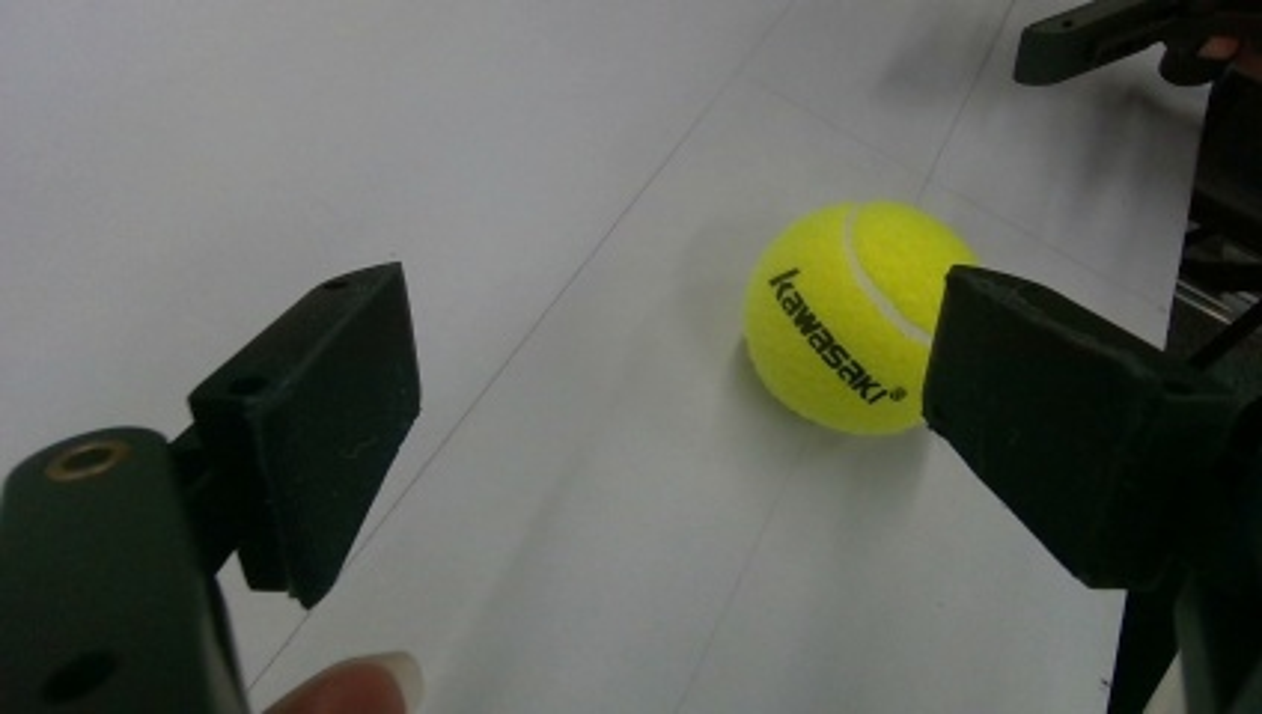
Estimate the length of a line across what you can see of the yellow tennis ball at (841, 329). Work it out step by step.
Physical span ~ 6.2 cm
Opposite edges: (811, 421), (884, 205)
Span in the image = sqrt((884 - 811)**2 + (421 - 205)**2) = 228 px
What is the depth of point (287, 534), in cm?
7.0
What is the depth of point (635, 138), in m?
0.251
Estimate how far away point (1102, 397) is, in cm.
7.1
